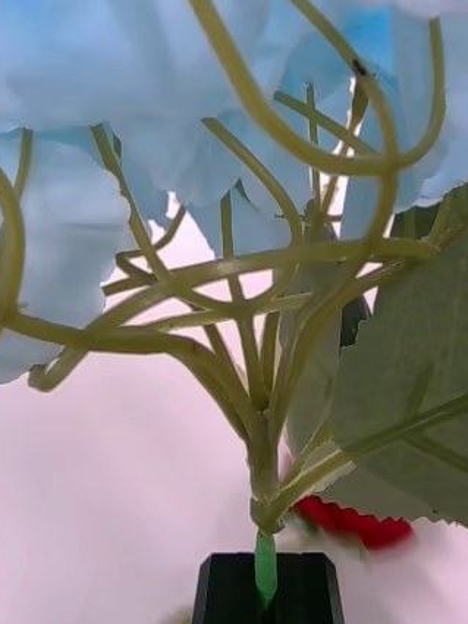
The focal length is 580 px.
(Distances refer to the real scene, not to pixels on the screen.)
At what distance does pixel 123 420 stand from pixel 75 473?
5.9cm

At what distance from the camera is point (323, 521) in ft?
1.15

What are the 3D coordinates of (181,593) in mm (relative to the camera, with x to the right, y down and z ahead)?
(-35, 188, 395)

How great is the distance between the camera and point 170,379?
485 millimetres

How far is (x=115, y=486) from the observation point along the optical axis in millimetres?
463

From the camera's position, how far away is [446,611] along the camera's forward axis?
0.31 m

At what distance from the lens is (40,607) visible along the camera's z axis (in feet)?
1.47

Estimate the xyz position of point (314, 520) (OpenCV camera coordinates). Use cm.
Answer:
(4.9, 12.6, 35.4)

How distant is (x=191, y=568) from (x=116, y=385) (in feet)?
0.57

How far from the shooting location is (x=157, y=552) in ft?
1.37

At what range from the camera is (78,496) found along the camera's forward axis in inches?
18.76

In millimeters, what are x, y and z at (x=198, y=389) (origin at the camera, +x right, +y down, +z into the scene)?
(-28, 61, 465)

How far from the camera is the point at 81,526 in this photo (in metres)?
0.46

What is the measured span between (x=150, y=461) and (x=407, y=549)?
0.675ft

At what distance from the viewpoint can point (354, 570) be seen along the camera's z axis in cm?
34.7

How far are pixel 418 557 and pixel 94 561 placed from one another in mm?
240
